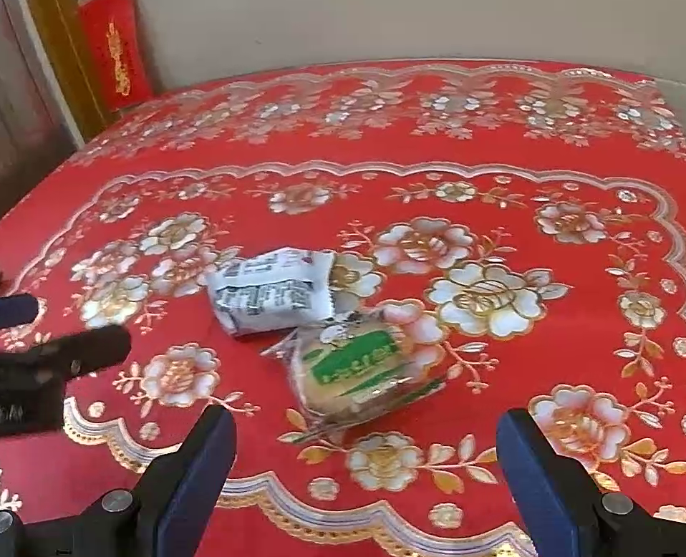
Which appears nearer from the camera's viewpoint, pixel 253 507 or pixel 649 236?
pixel 253 507

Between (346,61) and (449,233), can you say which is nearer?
(449,233)

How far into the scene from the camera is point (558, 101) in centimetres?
39.5

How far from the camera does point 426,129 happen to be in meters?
0.385

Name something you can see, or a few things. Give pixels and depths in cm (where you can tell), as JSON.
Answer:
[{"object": "clear green-labelled pastry packet", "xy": [360, 373]}, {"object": "red flowered tablecloth", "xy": [514, 355], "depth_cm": 19.6}, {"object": "white snack packet", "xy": [272, 299], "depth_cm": 22.5}]

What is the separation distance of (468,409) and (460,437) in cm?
1.5

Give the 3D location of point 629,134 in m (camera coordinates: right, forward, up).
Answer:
(0.259, 0.327, 0.138)

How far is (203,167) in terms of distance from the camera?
424 mm

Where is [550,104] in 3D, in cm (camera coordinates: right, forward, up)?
(20.9, 39.1, 18.2)

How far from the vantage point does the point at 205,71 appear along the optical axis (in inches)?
27.69

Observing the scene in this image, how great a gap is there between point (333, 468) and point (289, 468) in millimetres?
20

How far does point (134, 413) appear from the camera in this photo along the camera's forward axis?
217mm

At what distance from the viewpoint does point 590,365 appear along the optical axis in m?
0.180

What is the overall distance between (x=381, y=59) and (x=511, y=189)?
397 millimetres

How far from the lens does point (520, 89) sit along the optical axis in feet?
1.407

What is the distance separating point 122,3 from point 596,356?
2.940ft

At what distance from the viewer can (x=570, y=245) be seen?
240 mm
